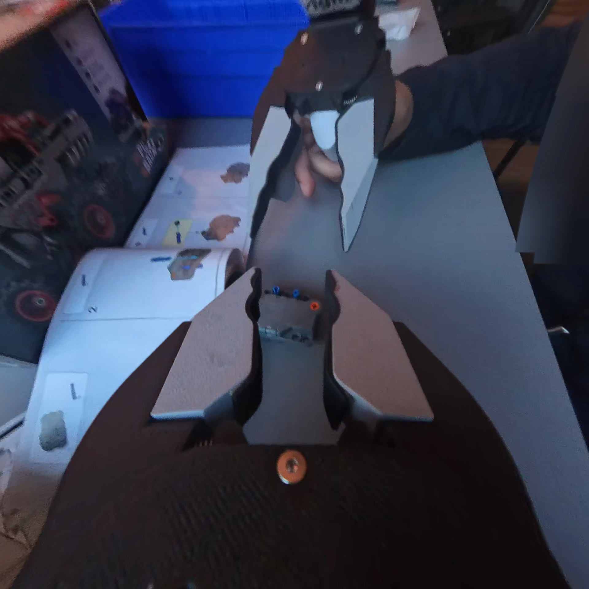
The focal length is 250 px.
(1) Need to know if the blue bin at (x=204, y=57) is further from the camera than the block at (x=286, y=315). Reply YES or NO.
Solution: YES
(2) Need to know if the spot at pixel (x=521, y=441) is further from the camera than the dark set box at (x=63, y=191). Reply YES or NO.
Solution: NO
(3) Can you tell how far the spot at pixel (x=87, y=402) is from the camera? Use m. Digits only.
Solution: 0.161
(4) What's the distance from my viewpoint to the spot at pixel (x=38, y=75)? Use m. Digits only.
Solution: 0.165
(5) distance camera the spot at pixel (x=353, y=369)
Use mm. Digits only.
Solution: 75
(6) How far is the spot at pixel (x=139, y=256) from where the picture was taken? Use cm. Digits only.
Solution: 19.4
